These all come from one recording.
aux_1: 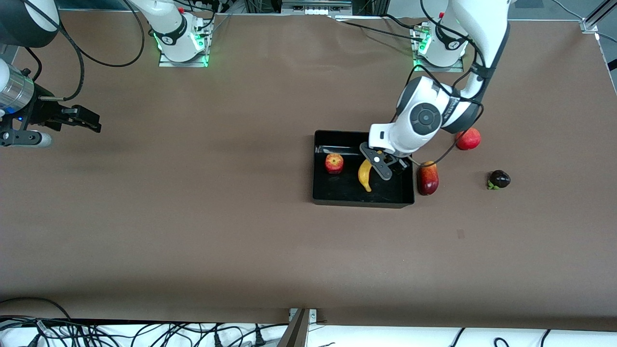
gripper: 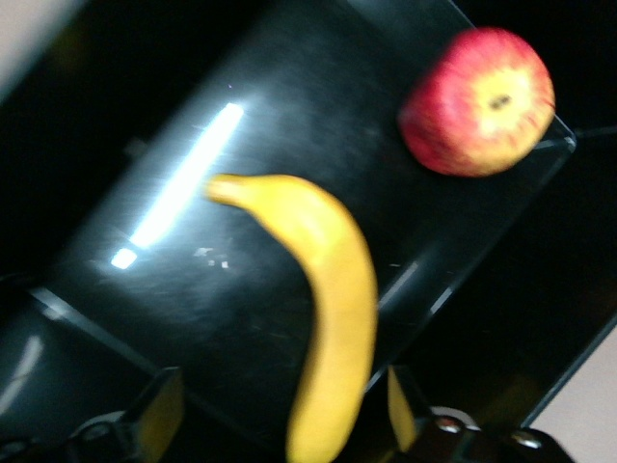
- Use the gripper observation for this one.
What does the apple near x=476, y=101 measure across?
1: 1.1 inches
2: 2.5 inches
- 2
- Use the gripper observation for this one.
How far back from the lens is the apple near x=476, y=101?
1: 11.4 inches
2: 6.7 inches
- 2
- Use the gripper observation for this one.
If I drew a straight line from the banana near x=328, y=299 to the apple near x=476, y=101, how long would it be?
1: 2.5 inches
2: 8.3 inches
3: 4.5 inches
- 3
